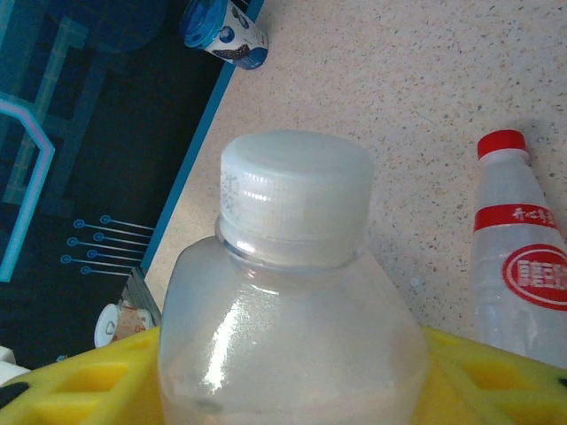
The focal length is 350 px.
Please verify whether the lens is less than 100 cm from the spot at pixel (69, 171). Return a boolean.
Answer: True
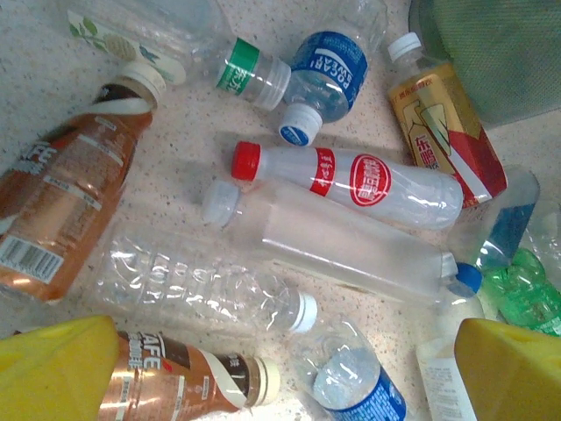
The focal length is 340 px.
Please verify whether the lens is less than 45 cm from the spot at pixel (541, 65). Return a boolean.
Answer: True
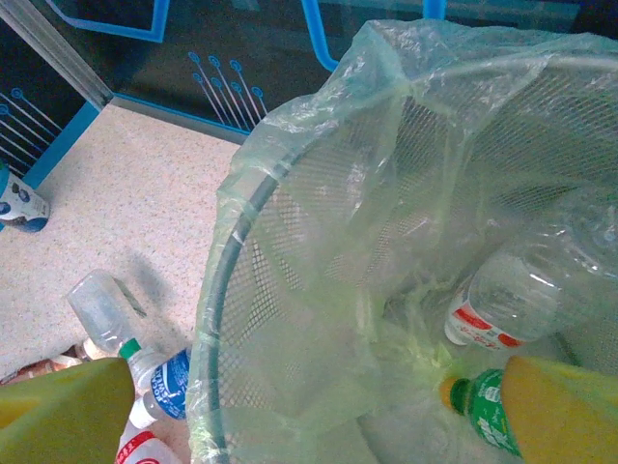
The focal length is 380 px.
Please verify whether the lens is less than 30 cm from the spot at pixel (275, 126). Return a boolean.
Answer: True
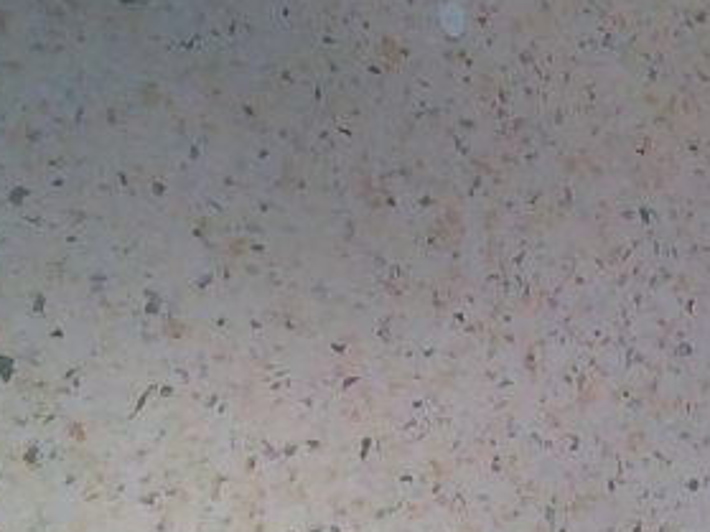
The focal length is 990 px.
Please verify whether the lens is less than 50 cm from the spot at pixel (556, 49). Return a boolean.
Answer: True
